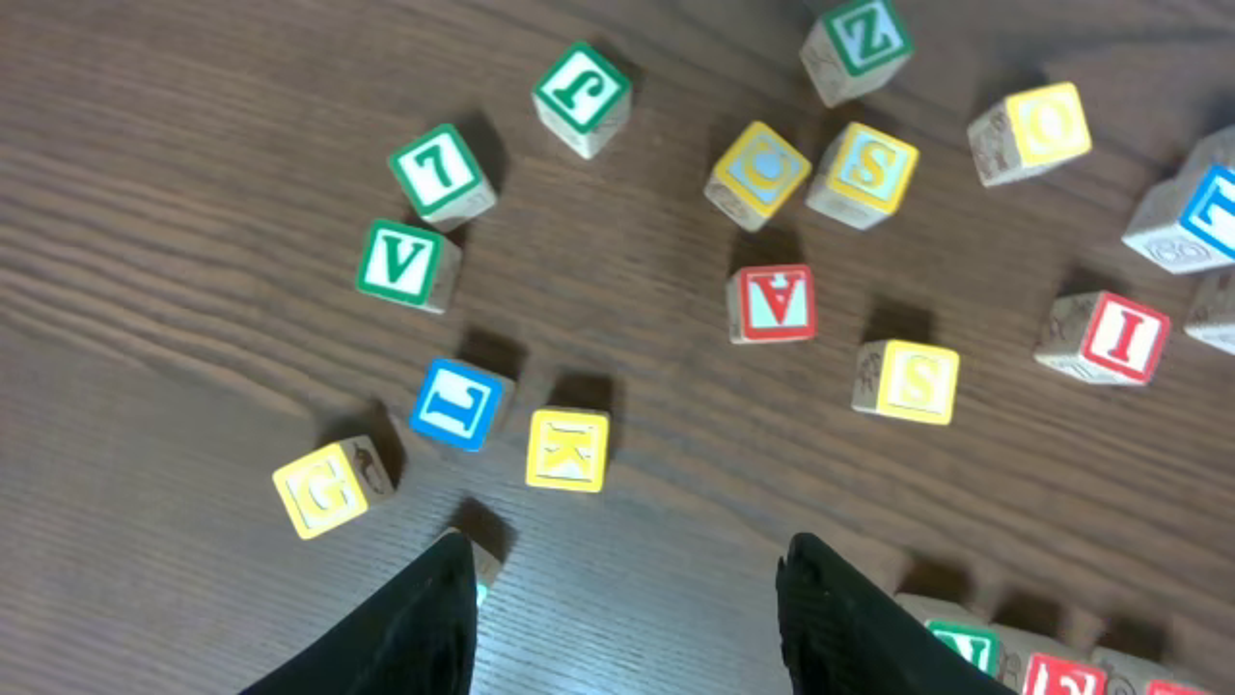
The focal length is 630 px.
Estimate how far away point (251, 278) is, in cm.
28.1
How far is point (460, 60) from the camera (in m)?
0.285
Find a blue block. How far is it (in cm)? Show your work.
Position in the image: (460, 392)
Endpoints: (443, 441), (472, 367)
Span in the image = sqrt((472 - 443)^2 + (441 - 367)^2) = 79 px
Physical span: about 3.1 cm
Distance from the camera = focal length * physical span / span in the image = 630 * 3.1 / 79 = 24.7 cm
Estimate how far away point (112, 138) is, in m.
0.285
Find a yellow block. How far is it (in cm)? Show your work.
Position in the image: (568, 446)
Endpoints: (563, 489), (572, 409)
Span in the image = sqrt((572 - 563)^2 + (489 - 409)^2) = 81 px
Physical span: about 3.2 cm
Distance from the camera = focal length * physical span / span in the image = 630 * 3.2 / 81 = 24.9 cm
